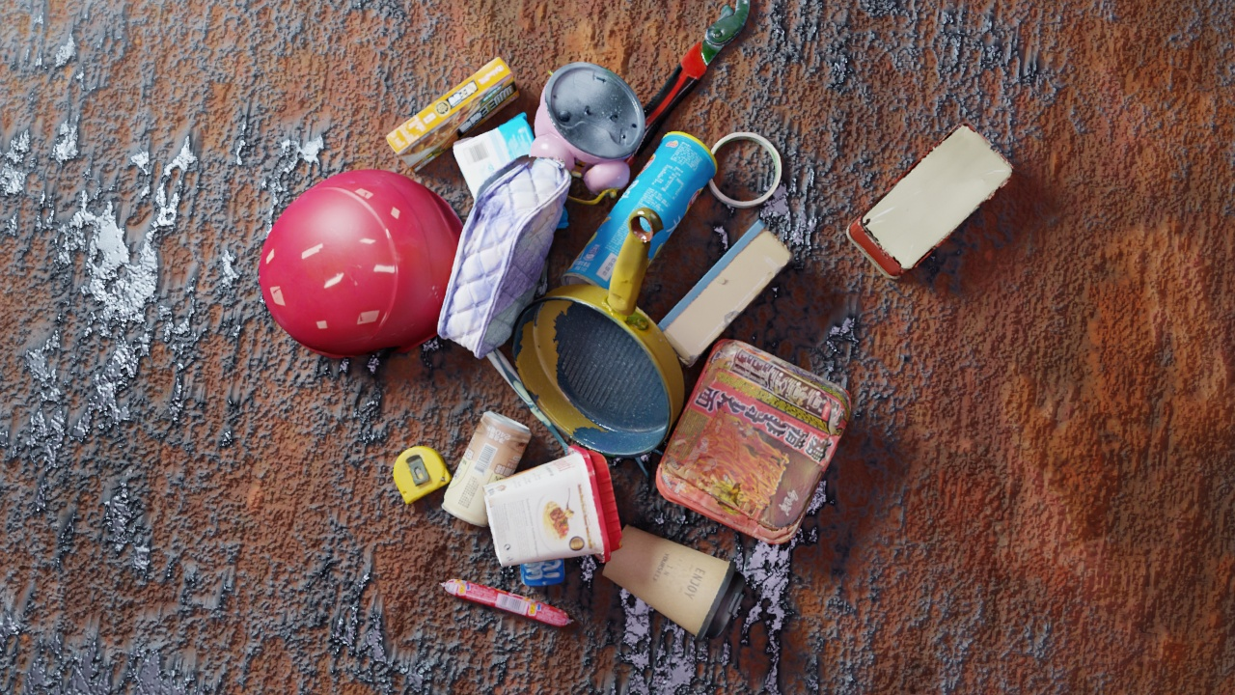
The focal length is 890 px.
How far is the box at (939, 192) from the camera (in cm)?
97.5
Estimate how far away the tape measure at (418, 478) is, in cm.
98.5
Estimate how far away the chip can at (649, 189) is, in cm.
95.2
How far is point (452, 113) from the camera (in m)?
0.974
